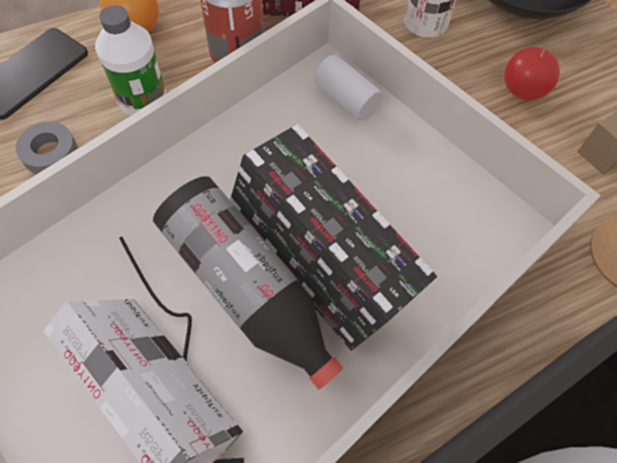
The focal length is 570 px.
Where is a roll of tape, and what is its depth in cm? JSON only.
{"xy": [40, 138], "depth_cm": 67.7}
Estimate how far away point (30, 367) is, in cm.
56.0
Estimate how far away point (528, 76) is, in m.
0.691
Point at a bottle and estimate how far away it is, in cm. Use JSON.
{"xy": [128, 61], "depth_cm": 62.9}
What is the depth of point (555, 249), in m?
0.639
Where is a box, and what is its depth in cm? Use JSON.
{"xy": [328, 235], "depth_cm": 48.3}
